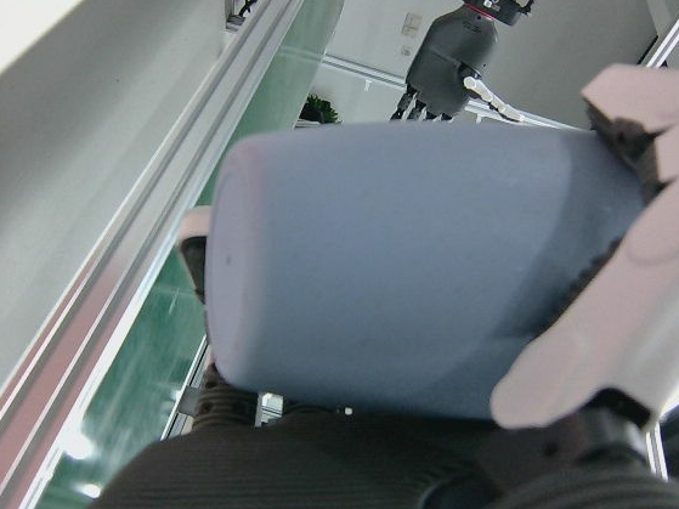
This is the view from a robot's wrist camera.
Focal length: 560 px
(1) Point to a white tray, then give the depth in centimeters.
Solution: not visible
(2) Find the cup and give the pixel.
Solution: [424, 271]
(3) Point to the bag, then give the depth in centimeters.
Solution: not found
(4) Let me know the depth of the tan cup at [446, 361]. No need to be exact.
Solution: not in view
